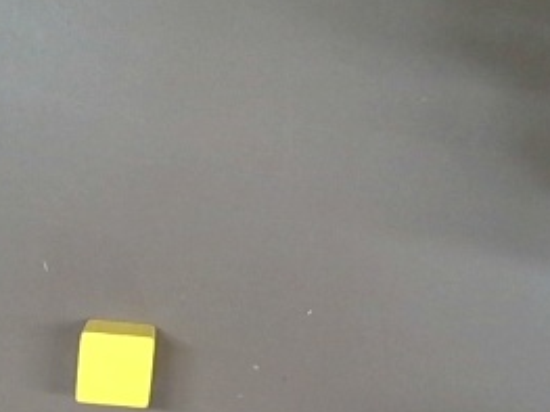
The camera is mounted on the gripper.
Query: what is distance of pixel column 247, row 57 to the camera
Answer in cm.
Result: Close to 57.5cm.
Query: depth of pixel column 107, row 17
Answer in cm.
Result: Somewhere near 56.6cm.
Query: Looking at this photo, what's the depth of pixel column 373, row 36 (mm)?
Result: Looks like 582mm.
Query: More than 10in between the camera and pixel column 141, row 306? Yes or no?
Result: Yes
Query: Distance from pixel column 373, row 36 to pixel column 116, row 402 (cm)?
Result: Roughly 30.3cm in a straight line.
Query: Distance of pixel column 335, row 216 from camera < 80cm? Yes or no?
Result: Yes
